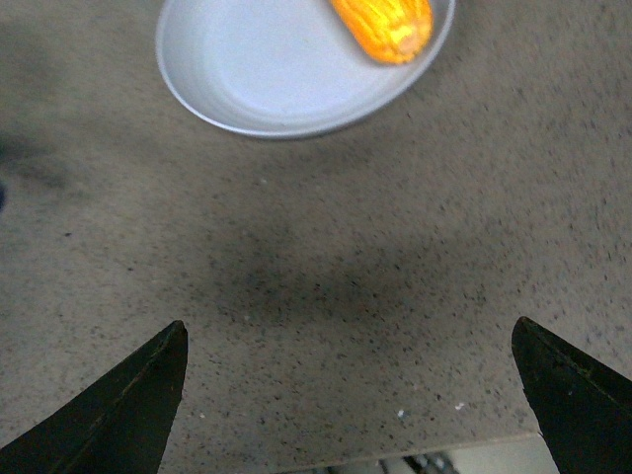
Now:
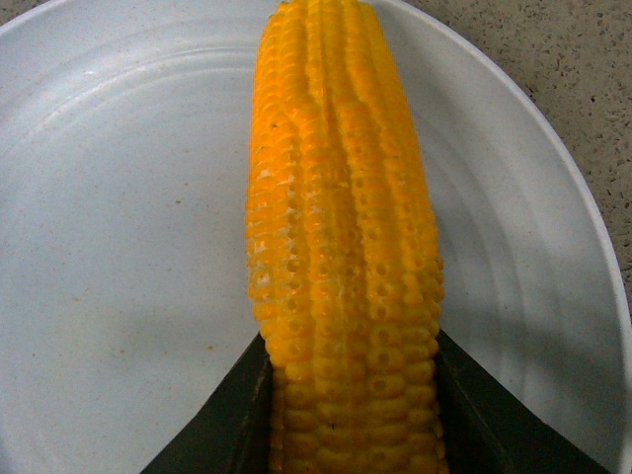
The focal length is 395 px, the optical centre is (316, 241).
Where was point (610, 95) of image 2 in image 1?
out of view
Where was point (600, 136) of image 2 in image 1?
out of view
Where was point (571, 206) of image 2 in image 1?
out of view
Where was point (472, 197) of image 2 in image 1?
out of view
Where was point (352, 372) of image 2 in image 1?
out of view
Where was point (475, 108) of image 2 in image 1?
out of view
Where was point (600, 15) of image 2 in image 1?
out of view
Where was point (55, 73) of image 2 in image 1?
out of view
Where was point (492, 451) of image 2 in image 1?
on the gripper
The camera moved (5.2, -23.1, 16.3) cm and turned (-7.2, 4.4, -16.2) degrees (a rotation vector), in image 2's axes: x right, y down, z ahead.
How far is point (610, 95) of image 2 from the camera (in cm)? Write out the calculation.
In image 1: out of view, so can't triangulate
Estimated depth ≈ 14.3 cm
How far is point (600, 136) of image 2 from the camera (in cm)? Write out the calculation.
In image 1: out of view, so can't triangulate
Estimated depth ≈ 14.0 cm
